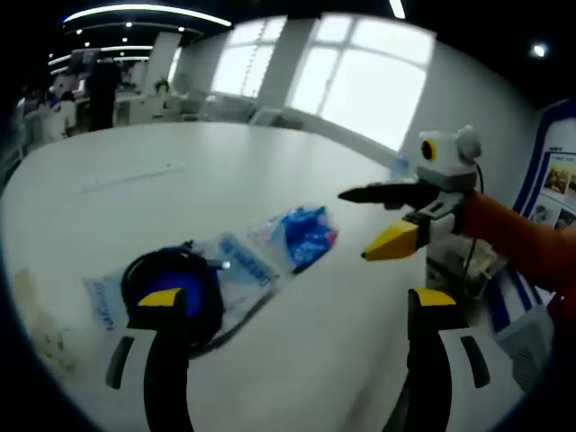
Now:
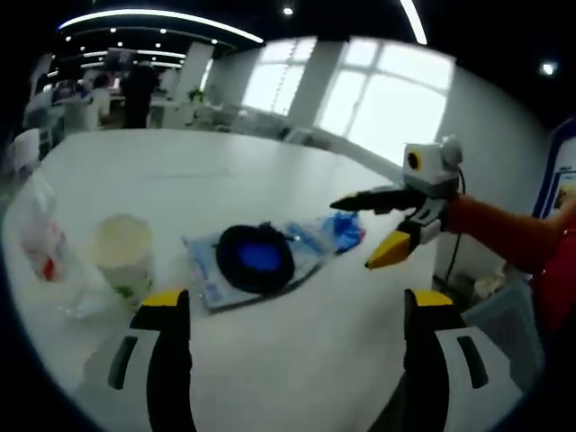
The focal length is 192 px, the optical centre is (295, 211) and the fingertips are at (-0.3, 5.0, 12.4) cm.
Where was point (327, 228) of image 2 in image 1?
[277, 238]
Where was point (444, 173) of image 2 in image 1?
[460, 165]
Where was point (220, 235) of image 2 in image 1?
[126, 270]
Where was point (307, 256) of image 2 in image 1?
[244, 289]
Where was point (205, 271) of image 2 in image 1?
[111, 323]
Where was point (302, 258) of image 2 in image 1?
[237, 293]
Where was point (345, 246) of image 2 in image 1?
[307, 258]
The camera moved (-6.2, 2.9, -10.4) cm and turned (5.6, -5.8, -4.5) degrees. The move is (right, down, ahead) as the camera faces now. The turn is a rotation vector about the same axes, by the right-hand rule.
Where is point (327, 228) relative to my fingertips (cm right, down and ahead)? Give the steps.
Match in image 1: (277, 238)
Lens distortion: small
Without the rotation = (277, 238) rotated by (-5.6, 5.8, 4.5) degrees = (293, 257)
Shift in x = 293 - 327 = -34 px
Pixels from centre = 293 - 295 = -2 px
Depth = (focal length × move right - pixels from centre × move ahead) / shift = (192 × (-6.2) - (-2) × (-10.4)) / (-34) = (-1190.4 - 20.8) / (-34) = -1211.2 / (-34) = 35.6 cm
Right of the camera = (x - centre x) × depth / focal length = (327 - 295) × 35.6 / 192 = 5.9 cm
Down from the camera = (y - centre y) × depth / focal length = (228 - 211) × 35.6 / 192 = 3.2 cm
From the fingertips = (right, down, depth) - fingertips = (5.9, 3.2, 35.6) - (-0.3, 5.0, 12.4) = (6.2, -1.8, 23.2) cm
Is that point where the fingertips would close? no
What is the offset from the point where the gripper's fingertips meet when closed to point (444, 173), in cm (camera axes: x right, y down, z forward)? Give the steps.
Match in image 1: (460, 165)
Lens distortion: significant, but it mostly cancels in the depth
Without the rotation = (460, 165) rotated by (-5.6, 5.8, 4.5) degrees = (497, 196)
Shift in x = 497 - 444 = 53 px
Pixels from centre = 497 - 295 = 202 px
Depth = (focal length × move right - pixels from centre × move ahead) / shift = (192 × (-6.2) - 202 × (-10.4)) / 53 = (-1190.4 - (-2100.8)) / 53 = 910.4 / 53 = 17.2 cm
Right of the camera ≈ 17.5 cm
Down from the camera ≈ -4.5 cm
From the fingertips = (right, down, depth) - fingertips = (17.5, -4.5, 17.2) - (-0.3, 5.0, 12.4) = (17.8, -9.5, 4.8) cm
Is that point where the fingertips would close? no
